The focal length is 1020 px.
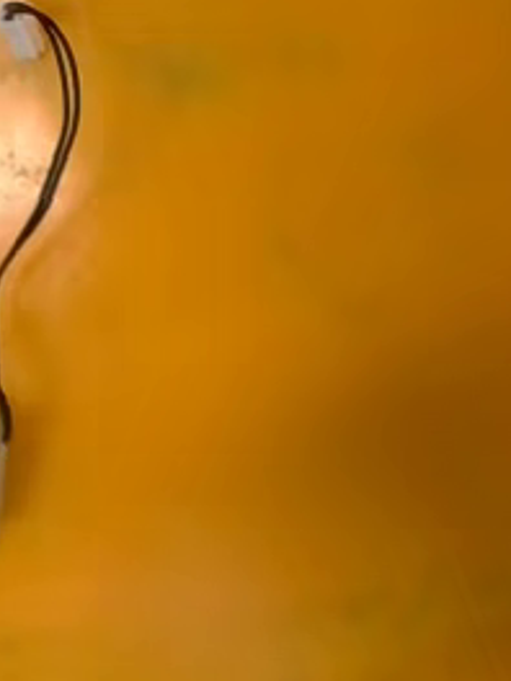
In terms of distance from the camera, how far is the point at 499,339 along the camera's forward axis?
0.176m

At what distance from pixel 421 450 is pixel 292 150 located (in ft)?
0.187

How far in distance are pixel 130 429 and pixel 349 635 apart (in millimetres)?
57

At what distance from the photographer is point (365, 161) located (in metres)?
0.167

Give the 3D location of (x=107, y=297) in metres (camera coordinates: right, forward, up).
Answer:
(-0.025, 0.170, 0.007)

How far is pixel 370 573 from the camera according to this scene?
0.186 meters

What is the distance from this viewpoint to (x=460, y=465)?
0.595 ft

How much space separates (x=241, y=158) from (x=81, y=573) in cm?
7.9

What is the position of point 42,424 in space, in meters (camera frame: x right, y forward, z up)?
(-0.037, 0.175, -0.015)

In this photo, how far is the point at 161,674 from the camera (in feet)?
0.618

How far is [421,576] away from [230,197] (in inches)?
3.04

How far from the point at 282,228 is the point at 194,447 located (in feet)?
0.135

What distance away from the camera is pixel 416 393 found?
0.582ft

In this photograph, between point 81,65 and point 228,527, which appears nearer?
point 81,65

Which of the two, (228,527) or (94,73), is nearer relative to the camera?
(94,73)

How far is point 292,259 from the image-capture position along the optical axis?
17.0 centimetres

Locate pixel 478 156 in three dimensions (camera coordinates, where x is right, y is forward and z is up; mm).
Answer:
(36, 168, 30)

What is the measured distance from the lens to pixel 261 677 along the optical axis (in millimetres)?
190

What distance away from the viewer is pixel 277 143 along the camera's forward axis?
0.165 m

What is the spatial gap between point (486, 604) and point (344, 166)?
8.5 centimetres
